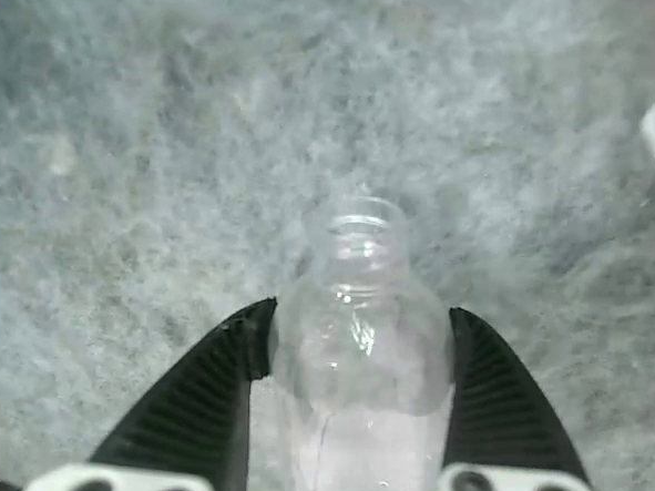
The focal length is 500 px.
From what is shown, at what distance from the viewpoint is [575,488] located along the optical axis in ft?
0.240

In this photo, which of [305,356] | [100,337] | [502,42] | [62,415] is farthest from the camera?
[62,415]

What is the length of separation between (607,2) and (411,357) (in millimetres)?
85

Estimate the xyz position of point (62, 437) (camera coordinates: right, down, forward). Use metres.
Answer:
(-0.089, 0.065, 0.174)

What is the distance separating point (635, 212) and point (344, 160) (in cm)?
6.9

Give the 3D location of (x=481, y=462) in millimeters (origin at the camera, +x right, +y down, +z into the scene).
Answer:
(25, 36, 82)

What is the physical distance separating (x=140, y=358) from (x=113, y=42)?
0.088 meters

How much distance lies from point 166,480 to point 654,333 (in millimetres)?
121

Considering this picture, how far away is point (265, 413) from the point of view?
0.146 meters

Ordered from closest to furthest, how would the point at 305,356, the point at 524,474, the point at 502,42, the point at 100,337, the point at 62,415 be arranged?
the point at 524,474 < the point at 502,42 < the point at 305,356 < the point at 100,337 < the point at 62,415

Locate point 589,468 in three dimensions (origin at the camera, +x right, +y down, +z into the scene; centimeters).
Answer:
(8.1, 6.9, 15.2)

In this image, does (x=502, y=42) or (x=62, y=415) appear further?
(x=62, y=415)

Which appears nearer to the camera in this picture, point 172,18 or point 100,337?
point 172,18

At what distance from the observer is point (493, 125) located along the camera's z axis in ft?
0.352

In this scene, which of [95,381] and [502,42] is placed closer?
[502,42]

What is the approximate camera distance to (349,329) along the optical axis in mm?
120

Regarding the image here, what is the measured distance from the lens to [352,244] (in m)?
0.115

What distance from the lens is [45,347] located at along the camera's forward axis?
0.499 feet

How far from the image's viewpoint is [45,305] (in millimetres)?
144

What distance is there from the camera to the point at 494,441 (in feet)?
0.279

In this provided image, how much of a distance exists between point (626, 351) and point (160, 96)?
0.436ft

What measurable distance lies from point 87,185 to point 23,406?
3.56 inches

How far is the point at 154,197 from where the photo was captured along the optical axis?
12.3cm
